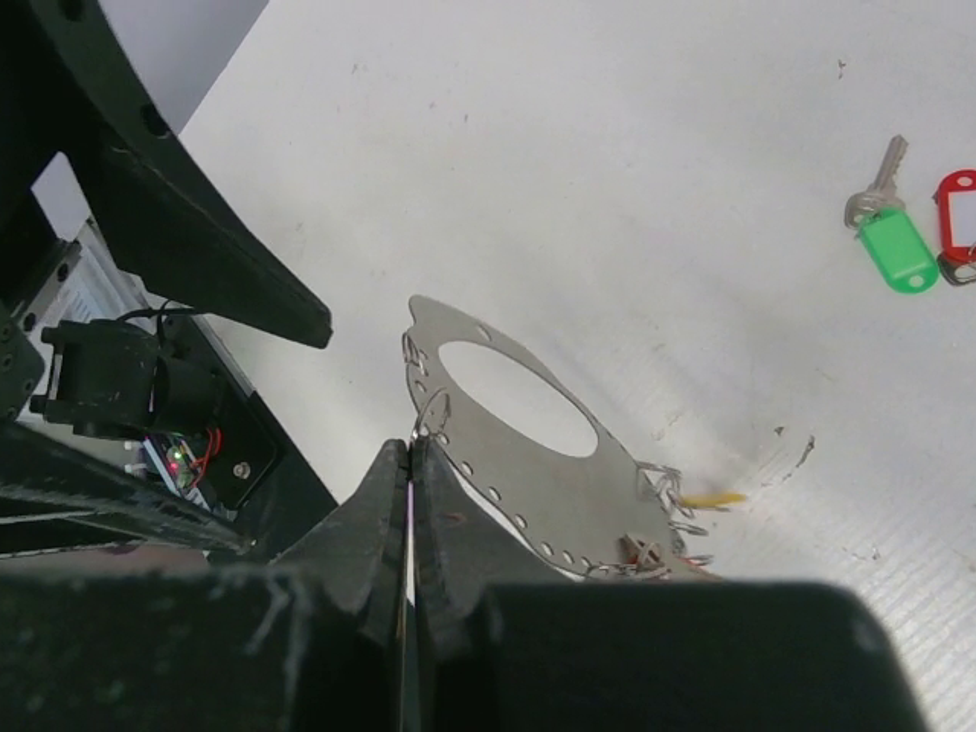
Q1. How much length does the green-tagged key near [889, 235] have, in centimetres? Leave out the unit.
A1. 4.3

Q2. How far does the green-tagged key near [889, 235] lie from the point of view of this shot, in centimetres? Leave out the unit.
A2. 33.3

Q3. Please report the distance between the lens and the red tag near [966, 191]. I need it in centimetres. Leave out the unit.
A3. 32.1

